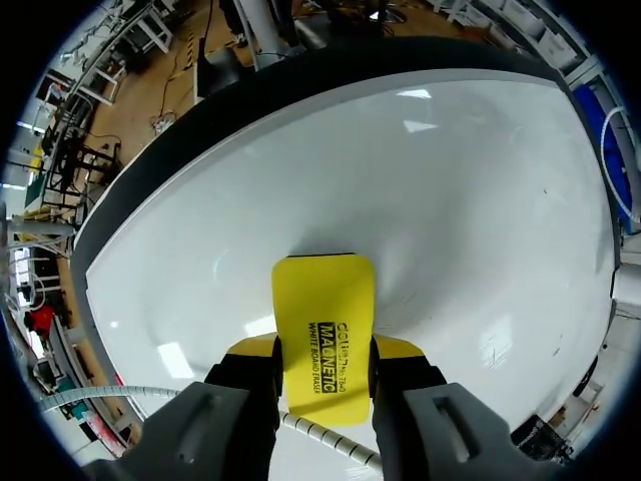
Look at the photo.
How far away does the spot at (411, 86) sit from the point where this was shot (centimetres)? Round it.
12
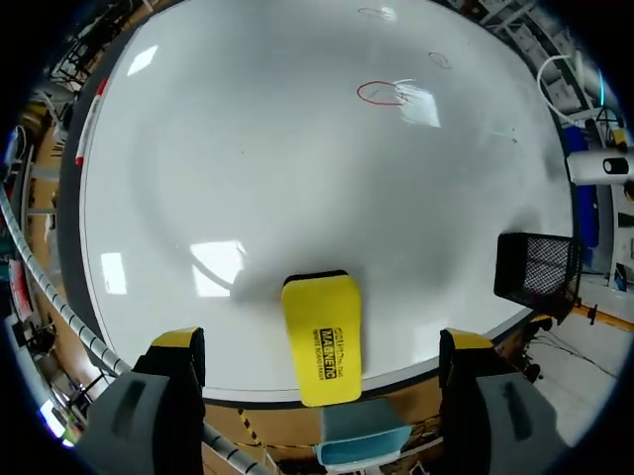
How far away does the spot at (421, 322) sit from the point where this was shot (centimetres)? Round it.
16
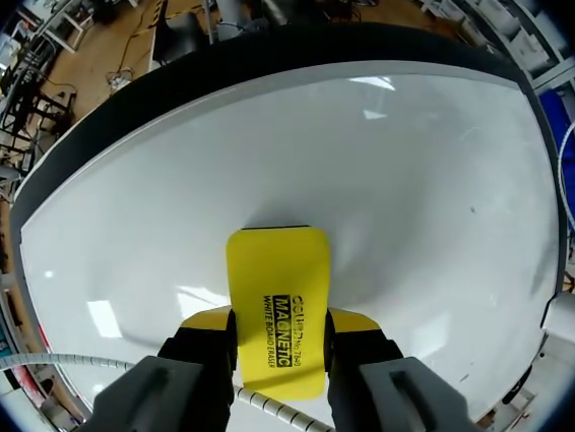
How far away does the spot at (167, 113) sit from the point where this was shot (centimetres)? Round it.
13
